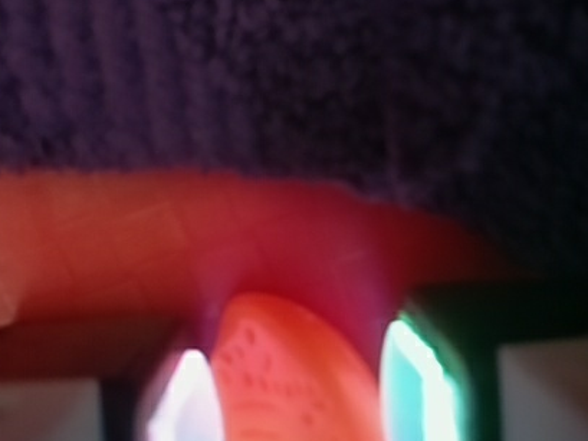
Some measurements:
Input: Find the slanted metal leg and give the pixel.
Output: This photo doesn't show any slanted metal leg.
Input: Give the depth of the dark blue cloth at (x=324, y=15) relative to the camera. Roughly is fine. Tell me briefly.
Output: About 5 centimeters from the camera.
